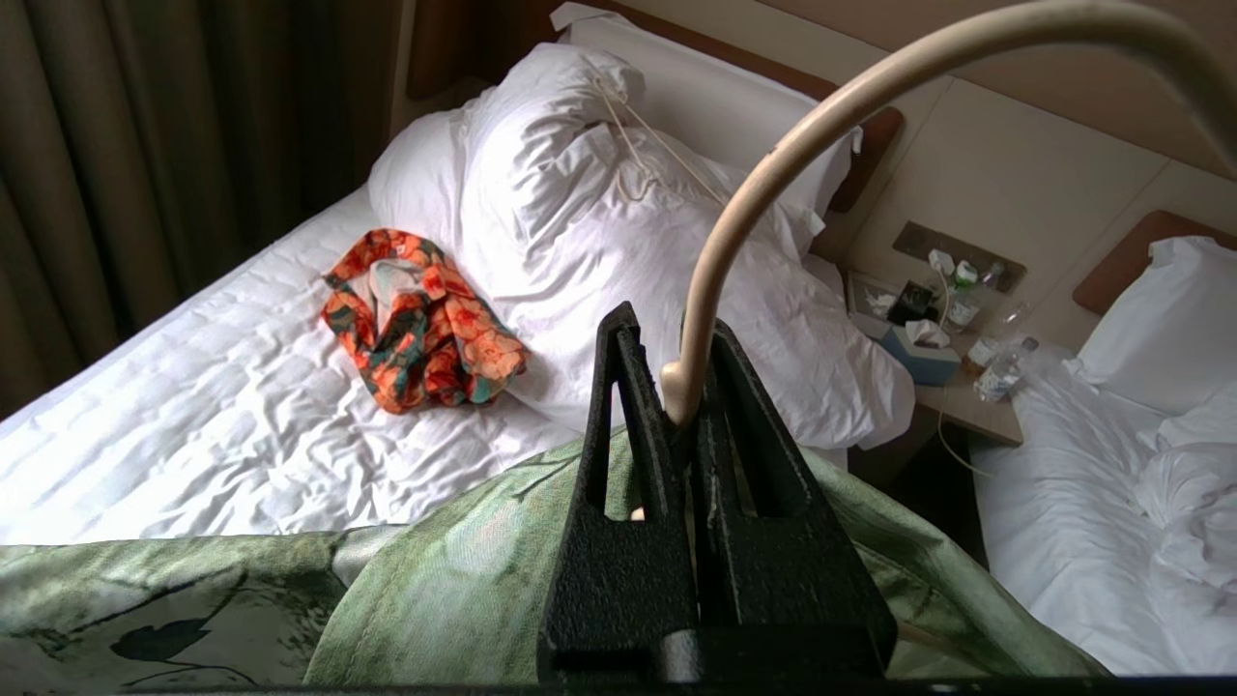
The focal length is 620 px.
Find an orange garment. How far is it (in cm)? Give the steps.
Location: (419, 323)
Edge pixels: (359, 375), (469, 283)
Apparent span = √((469 − 359)² + (375 − 283)²) = 143 px
Actual span ≈ 23.5 cm
Depth = focal length × actual span ÷ apparent span = 620 × 23.5 ÷ 143 = 101.9 cm
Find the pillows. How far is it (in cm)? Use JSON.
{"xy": [602, 200], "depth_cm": 104.4}
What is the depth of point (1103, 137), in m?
1.462
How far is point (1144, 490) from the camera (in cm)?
129.0
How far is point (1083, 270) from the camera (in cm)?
165.4
